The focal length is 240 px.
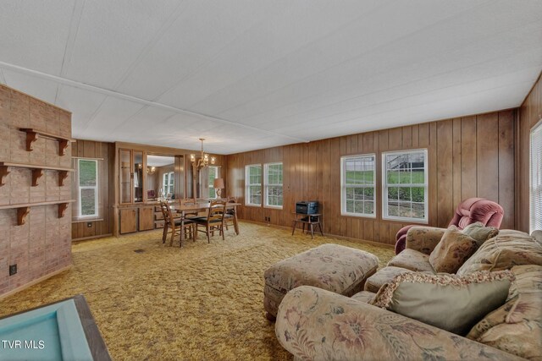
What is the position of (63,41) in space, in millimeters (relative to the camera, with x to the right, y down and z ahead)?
(-1557, -1046, 1771)

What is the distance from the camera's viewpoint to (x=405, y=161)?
4.55 meters

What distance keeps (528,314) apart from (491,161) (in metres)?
3.82

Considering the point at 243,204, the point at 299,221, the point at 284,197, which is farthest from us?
the point at 243,204

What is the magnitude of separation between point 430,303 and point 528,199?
3.13 metres

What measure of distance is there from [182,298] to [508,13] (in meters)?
3.60

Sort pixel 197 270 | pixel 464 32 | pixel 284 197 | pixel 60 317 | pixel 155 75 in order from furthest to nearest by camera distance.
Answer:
1. pixel 284 197
2. pixel 197 270
3. pixel 155 75
4. pixel 464 32
5. pixel 60 317

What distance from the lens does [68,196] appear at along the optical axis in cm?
349

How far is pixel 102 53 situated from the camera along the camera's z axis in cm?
195

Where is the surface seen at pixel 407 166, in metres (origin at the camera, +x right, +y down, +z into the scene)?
(2.61, -0.26, 4.52)

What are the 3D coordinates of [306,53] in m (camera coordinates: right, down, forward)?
(0.29, -1.06, 1.97)

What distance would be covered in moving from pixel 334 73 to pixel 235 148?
502 cm

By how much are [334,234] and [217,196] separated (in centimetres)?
424

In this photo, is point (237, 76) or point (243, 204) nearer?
point (237, 76)

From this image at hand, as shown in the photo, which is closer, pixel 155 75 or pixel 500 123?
pixel 155 75

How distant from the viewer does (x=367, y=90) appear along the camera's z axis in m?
2.75

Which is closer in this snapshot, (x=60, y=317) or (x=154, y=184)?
(x=60, y=317)

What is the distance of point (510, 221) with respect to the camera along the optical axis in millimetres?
3504

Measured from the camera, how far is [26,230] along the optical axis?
292 cm

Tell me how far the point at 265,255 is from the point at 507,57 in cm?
381

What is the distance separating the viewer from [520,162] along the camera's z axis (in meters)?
3.26

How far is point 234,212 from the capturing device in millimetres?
5844

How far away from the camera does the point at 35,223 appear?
3.03 meters
